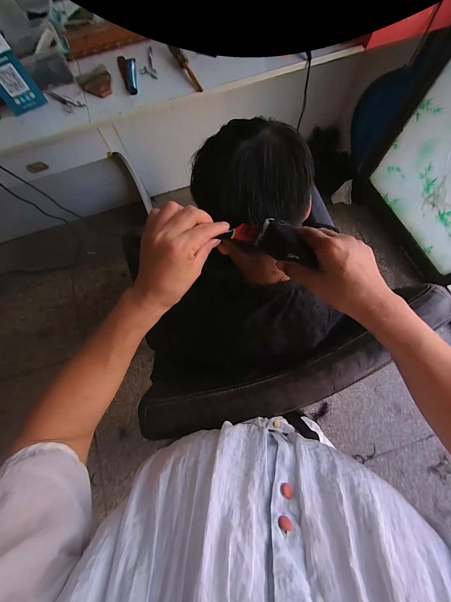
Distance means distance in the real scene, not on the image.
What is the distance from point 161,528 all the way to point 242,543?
0.064m

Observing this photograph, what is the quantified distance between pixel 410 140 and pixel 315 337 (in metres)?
1.338

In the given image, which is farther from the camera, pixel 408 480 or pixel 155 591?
pixel 408 480

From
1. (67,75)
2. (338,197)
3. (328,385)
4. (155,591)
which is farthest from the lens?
(338,197)

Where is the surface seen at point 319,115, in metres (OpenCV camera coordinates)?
(0.582, -1.144, 1.433)

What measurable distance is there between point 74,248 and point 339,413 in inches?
80.24

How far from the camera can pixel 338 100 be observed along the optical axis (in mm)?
1338

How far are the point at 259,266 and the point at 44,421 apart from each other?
1.112 ft

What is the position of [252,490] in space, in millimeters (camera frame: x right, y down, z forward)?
(23, 162, 198)

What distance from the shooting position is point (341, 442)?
1.157m

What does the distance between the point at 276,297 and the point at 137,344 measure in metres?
0.234

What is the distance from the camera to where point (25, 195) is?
975 millimetres

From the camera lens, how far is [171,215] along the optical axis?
0.789 feet

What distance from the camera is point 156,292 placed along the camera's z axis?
24.5cm

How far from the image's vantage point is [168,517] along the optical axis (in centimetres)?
18.5

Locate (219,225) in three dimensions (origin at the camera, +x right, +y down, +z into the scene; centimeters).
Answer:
(-0.7, -8.5, 26.1)

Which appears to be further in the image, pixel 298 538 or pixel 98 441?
pixel 98 441

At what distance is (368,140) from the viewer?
4.199 feet

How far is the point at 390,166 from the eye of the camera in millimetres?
1280

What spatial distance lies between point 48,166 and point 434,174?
1.677 metres

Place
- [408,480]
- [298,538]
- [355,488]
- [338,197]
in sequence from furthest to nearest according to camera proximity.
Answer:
[338,197] > [408,480] > [355,488] > [298,538]

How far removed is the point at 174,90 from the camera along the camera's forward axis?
2.870 ft
